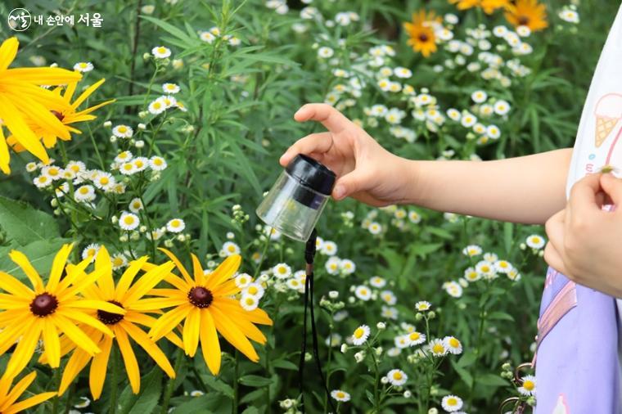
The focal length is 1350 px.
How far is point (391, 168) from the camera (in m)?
1.022
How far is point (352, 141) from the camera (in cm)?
102.0
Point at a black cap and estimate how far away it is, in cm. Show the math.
Position in the image: (312, 173)
Opposite edges: (290, 161), (334, 186)
Apparent span = √((334 - 290)² + (186 - 161)²) = 51 px
True span ≈ 3.5 cm
Depth = focal length × true span / apparent span = 1350 × 3.5 / 51 = 92.6 cm
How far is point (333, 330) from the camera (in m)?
1.309
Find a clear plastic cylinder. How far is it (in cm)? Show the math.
Position in the image: (292, 207)
Opposite edges: (268, 193), (317, 222)
Apparent span = √((317 - 268)² + (222 - 193)²) = 57 px
True span ≈ 4.0 cm
Depth = focal length × true span / apparent span = 1350 × 4.0 / 57 = 94.7 cm
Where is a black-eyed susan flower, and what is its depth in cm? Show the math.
Position in the image: (119, 325)
Opposite edges: (96, 398), (141, 258)
Apparent span = √((141 - 96)² + (398 - 258)²) = 147 px
True span ≈ 9.9 cm
Depth = focal length × true span / apparent span = 1350 × 9.9 / 147 = 90.9 cm
